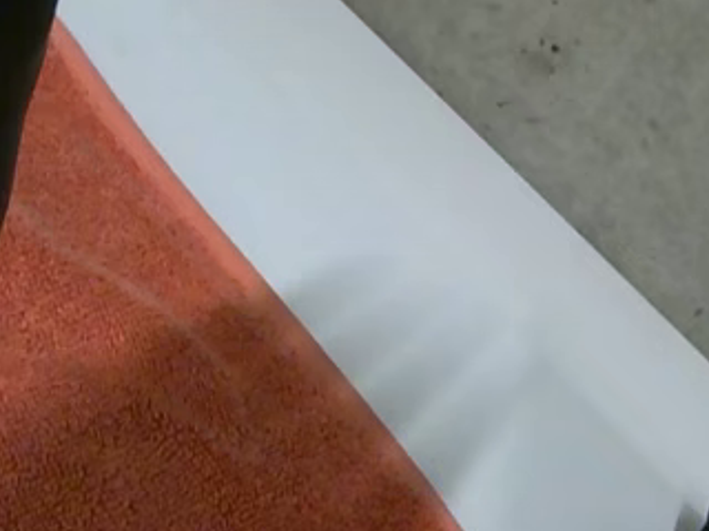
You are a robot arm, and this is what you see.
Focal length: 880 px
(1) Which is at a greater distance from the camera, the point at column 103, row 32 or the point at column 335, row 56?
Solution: the point at column 335, row 56
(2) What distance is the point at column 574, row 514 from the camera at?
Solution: 33.8 centimeters
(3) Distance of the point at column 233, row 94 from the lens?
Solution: 42.6 centimeters
